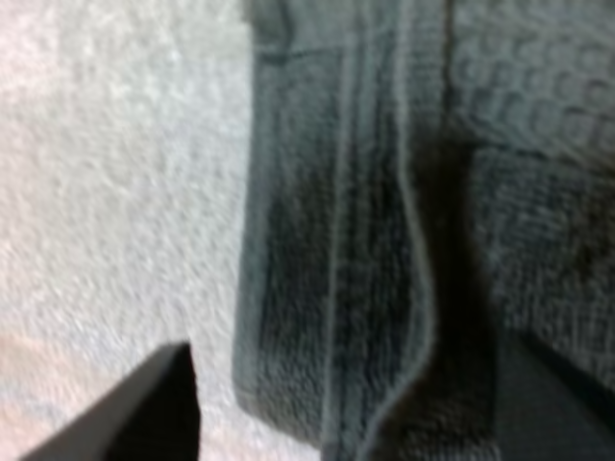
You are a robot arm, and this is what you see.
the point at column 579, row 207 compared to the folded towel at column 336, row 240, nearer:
The point at column 579, row 207.
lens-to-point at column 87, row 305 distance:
23.5 cm.
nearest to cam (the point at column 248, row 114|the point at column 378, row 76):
The point at column 378, row 76.
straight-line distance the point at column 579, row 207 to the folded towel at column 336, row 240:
6.0 cm.
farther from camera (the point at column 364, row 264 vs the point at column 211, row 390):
The point at column 211, row 390.
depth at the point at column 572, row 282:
12.8 cm.
